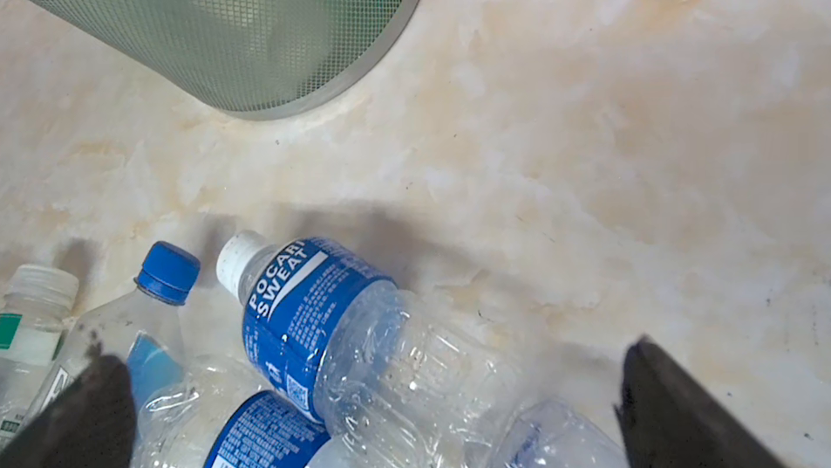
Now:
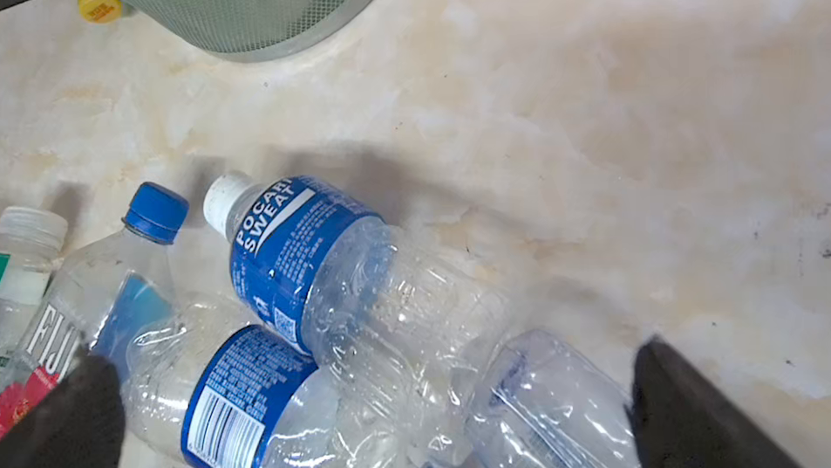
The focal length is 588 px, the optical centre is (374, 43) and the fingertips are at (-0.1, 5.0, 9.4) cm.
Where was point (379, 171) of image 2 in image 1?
[390, 232]
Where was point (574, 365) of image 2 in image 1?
[588, 437]
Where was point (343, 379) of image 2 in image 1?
[356, 450]
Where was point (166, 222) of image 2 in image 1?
[178, 282]
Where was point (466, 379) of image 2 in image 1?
[480, 453]
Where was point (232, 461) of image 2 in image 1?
out of view
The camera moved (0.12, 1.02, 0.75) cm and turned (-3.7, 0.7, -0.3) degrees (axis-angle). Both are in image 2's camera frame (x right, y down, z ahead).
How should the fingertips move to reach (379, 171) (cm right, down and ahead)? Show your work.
Same point in image 1: (390, 232)
Lens distortion: small, but non-square pixels can throw off triangulation
Depth by eye: about 31.5 cm
Right of the camera: about 0.3 cm
Down from the camera: about 6.5 cm
Offset = (right, down, depth) - fingertips = (0.3, 6.5, 31.5) - (-0.1, 5.0, 9.4) = (0.4, 1.5, 22.1) cm
Would the fingertips close on that exact spot? no
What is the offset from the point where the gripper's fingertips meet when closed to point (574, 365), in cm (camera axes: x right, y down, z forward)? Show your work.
Same point in image 1: (588, 437)
Lens distortion: small, but non-square pixels can throw off triangulation
Depth by eye: about 21.8 cm
Right of the camera: about 7.5 cm
Down from the camera: about 11.2 cm
Offset = (right, down, depth) - fingertips = (7.5, 11.2, 21.8) - (-0.1, 5.0, 9.4) = (7.6, 6.2, 12.4) cm
Would the fingertips close on that exact spot? no
